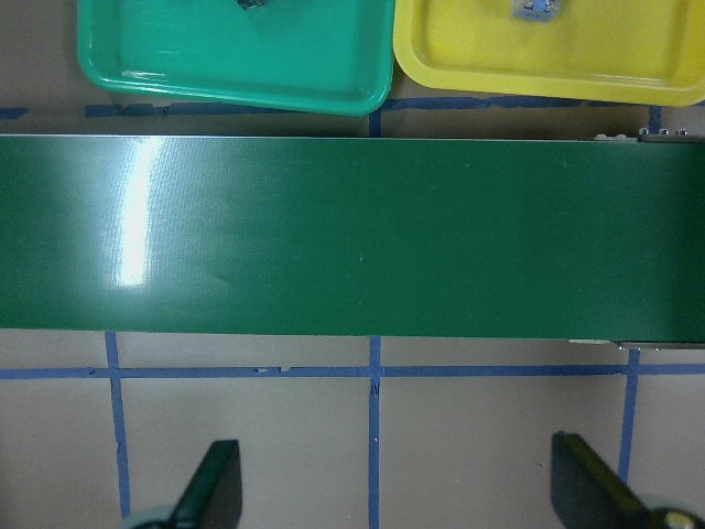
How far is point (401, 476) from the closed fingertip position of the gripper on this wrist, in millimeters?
373

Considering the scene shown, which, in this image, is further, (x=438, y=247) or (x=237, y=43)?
(x=237, y=43)

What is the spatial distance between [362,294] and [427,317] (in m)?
0.05

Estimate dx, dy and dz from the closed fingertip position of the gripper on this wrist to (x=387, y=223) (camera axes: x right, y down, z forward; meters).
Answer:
(0.011, -0.089, 0.225)

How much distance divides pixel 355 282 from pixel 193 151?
156 millimetres

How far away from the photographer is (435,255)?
38.8 cm

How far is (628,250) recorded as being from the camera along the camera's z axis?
0.38 metres

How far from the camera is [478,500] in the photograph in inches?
19.78

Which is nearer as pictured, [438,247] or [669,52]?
[438,247]

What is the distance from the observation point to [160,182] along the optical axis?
38.4cm

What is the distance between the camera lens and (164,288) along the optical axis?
0.40m

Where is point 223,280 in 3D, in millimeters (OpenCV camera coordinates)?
(-105, 15, 394)

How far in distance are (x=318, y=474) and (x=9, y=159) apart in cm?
38.3

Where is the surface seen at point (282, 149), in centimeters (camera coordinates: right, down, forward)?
(-5.7, -8.3, 37.8)

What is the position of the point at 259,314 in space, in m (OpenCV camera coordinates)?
(-0.078, 0.042, 0.397)

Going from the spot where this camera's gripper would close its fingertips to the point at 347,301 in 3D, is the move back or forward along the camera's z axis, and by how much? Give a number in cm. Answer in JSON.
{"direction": "forward", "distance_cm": 23.5}

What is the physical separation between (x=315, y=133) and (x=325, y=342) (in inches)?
7.45

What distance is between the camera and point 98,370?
0.48 meters

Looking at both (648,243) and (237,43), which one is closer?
(648,243)

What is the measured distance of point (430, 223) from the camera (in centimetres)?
38.4

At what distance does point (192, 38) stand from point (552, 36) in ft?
0.99

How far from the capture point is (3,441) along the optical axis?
1.641ft

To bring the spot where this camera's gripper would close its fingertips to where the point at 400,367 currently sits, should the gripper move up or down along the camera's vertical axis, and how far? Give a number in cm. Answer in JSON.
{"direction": "down", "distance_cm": 4.0}

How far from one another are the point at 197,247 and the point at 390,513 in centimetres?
32.5

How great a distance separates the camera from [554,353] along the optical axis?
474 mm
